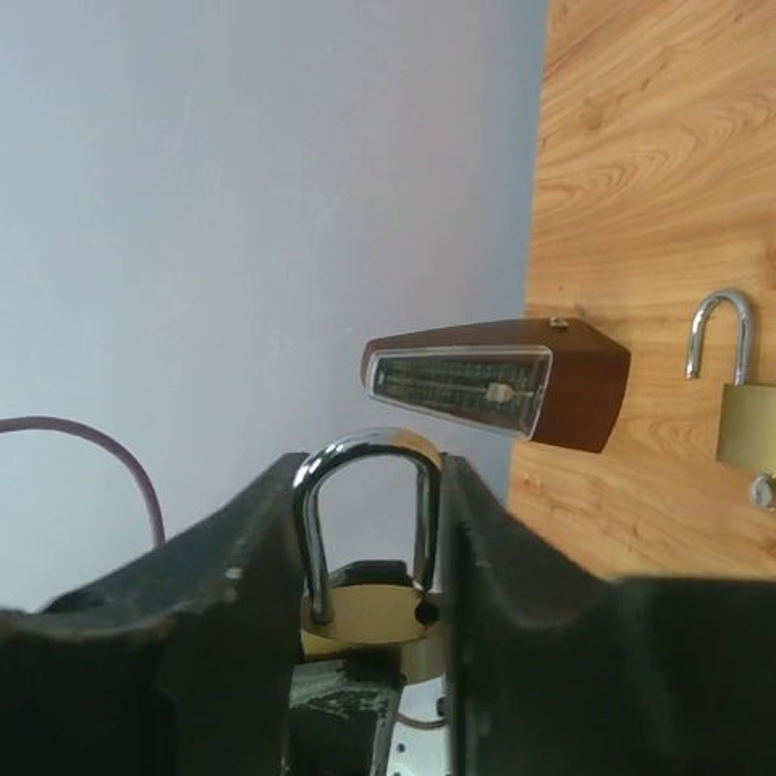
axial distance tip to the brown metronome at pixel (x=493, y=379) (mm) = 271
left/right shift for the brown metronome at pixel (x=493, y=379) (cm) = 8.3 right
